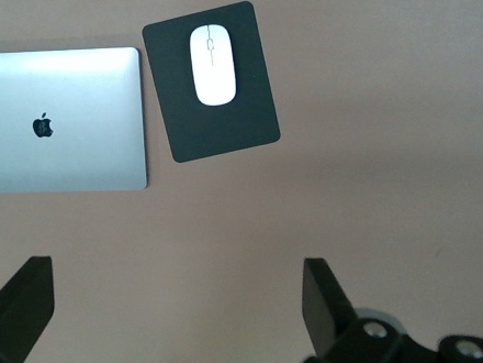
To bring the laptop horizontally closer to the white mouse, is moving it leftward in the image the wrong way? yes
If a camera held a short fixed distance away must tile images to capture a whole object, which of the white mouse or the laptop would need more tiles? the laptop
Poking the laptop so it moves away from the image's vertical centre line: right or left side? right
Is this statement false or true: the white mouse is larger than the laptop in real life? false
